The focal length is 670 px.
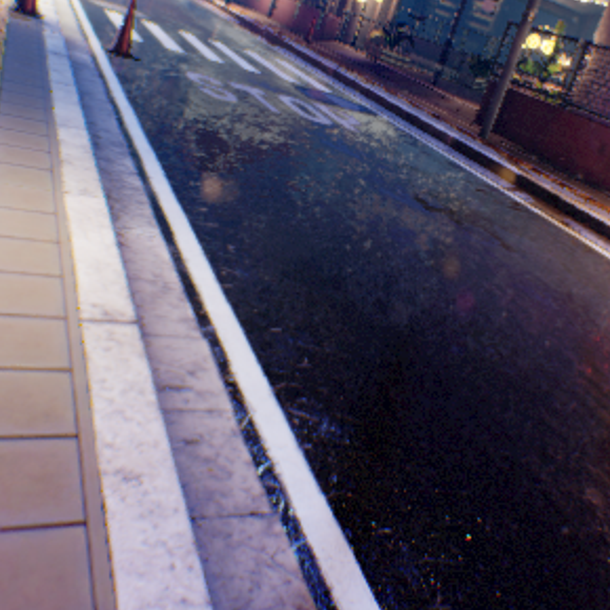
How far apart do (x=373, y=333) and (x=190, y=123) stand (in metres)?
4.17

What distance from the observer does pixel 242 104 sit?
901 cm

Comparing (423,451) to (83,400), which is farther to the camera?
(423,451)

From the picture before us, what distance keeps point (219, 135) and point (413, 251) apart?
8.93ft

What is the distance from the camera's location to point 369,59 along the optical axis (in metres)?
19.0

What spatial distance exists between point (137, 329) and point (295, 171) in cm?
408

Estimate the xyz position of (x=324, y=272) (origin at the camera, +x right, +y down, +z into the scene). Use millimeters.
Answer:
(149, -247, 4559)

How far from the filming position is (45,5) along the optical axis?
10234 millimetres

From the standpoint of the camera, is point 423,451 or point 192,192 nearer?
point 423,451

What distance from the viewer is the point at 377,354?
375cm

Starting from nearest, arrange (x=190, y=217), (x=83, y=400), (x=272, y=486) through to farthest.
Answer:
(x=83, y=400) < (x=272, y=486) < (x=190, y=217)

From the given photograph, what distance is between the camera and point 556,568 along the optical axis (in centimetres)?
266

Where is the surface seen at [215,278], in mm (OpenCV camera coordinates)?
(-498, -184, 4005)

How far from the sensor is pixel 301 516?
254cm

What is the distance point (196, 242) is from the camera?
4.38 metres

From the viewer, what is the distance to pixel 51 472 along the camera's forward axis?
211 centimetres

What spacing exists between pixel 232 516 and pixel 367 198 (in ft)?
14.9

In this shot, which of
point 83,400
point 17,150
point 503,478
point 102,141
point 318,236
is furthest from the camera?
point 102,141

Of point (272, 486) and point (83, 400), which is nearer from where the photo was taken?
point (83, 400)

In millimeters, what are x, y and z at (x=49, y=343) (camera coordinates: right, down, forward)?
(-912, 110, 2638)

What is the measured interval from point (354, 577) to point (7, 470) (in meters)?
1.11

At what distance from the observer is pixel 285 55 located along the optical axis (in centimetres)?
1667

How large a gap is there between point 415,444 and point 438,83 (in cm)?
1876
